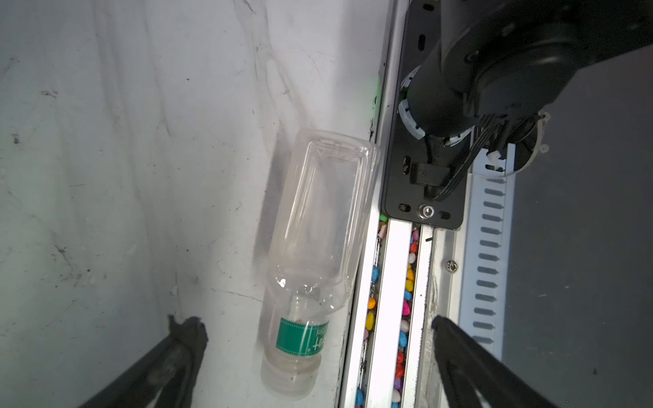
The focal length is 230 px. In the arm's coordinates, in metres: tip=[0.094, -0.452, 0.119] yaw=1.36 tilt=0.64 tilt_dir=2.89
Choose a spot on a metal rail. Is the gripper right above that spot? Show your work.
Metal rail: pixel (395, 275)
Going straight down, the gripper lands at: (319, 300)
Gap right in the picture ≈ 0.067 m
Gap up in the picture ≈ 0.006 m
Picture right, in the arm's axes = (cos(yaw), sin(yaw)) = (cos(1.36), sin(1.36)) = (0.209, 0.978)
Picture up, in the arm's axes = (-sin(yaw), cos(yaw)) = (-0.978, 0.209)
Move = gap right × picture right + gap up × picture up = 0.067 × (0.209, 0.978) + 0.006 × (-0.978, 0.209) = (0.008, 0.067) m
New position = tip + move = (0.094, -0.452) + (0.008, 0.067) = (0.102, -0.385) m
Distance to move = √(0.008² + 0.067²) = 0.067 m
Lined up (within 0.02 m)? 0.067 ≥ 0.02, so no
